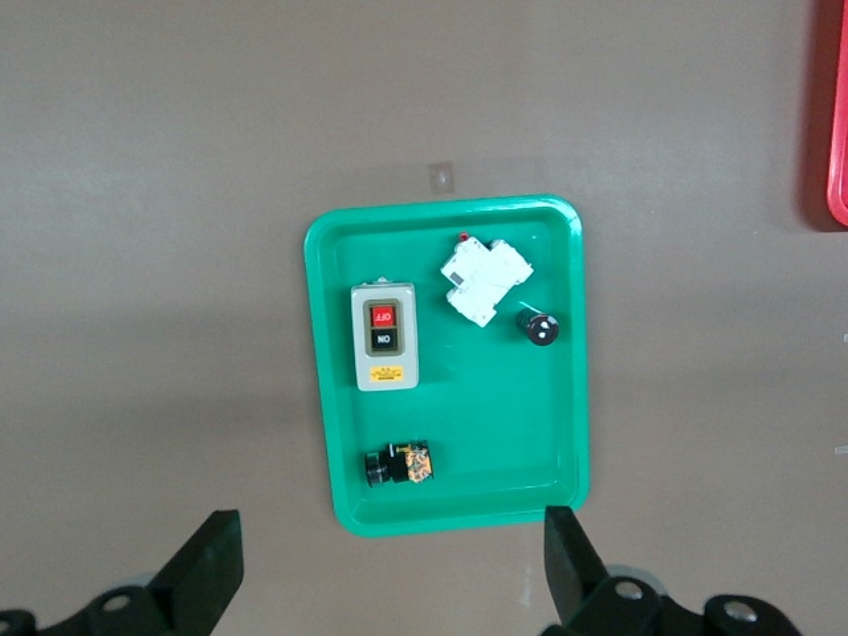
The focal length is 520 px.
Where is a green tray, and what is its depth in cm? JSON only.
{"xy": [498, 404], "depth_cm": 53.8}
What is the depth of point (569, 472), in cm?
53.7
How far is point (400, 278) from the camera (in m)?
0.512
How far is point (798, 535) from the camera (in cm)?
58.0
